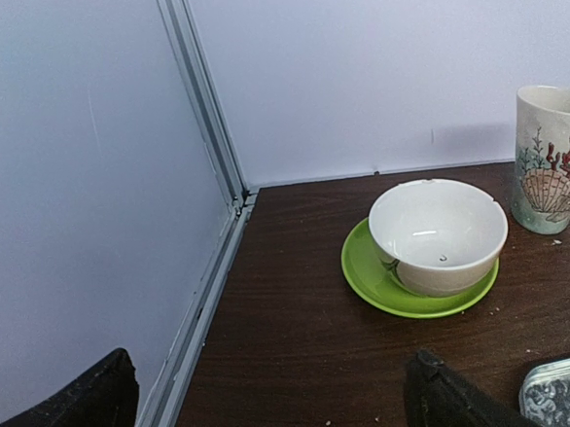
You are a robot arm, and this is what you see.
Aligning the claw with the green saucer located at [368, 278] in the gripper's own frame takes 8.8 cm to the right and 8.9 cm down.
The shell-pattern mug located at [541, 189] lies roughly 31.2 cm from the fingertips.
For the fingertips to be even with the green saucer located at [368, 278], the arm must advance 16.3 cm.
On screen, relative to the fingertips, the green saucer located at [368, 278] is higher.
